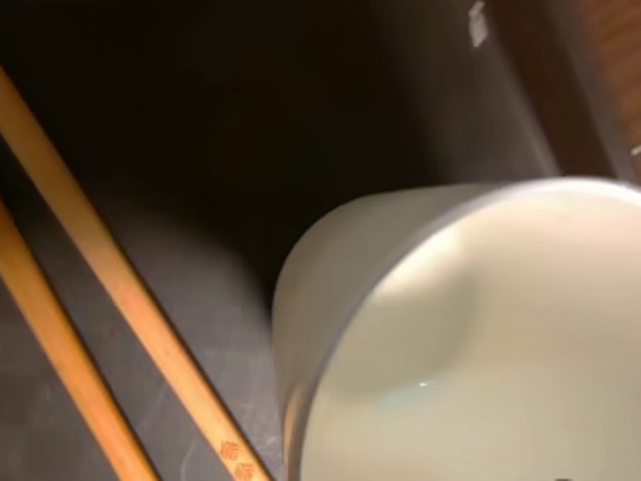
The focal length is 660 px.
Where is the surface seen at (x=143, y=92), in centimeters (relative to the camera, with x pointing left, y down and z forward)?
(3.8, -3.2, 15.1)

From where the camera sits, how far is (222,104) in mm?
154

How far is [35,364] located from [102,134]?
0.055 meters

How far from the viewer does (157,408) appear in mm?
162

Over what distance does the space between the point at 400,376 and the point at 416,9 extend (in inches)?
3.58

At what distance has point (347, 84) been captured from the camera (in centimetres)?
15.9

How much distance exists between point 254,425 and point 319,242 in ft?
0.178

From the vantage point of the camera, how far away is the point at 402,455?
0.507 ft

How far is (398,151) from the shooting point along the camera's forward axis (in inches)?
6.48

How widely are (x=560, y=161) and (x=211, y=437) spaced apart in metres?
0.116

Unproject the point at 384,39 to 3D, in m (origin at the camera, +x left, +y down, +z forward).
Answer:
(-0.016, -0.048, 0.159)

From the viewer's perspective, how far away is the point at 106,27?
0.483ft

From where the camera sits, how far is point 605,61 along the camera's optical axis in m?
0.174

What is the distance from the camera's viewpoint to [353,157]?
0.533ft

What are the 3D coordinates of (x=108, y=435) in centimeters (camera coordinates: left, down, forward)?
(5.0, 4.7, 15.9)

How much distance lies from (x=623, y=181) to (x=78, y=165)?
13.9 cm

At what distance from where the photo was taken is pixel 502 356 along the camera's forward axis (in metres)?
0.158

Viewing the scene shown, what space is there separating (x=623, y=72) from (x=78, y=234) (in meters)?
0.145
